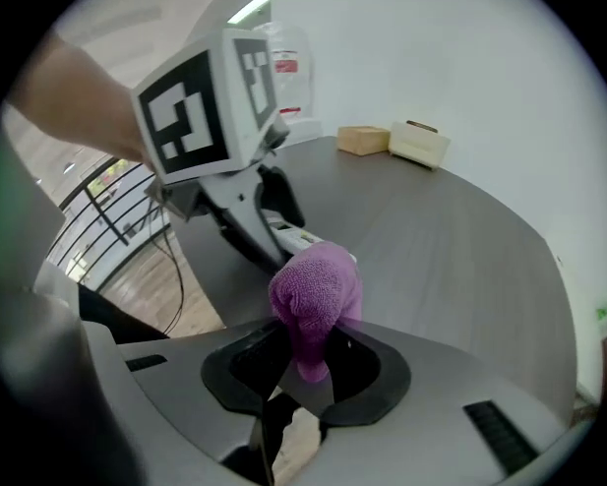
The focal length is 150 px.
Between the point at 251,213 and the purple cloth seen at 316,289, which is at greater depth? the point at 251,213
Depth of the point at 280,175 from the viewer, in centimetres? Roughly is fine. 15 centimetres
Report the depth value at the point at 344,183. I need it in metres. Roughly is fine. 0.31 metres
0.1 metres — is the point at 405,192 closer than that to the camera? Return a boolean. false
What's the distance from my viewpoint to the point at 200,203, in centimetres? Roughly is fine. 8 centimetres
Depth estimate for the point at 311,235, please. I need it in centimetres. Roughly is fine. 18 centimetres
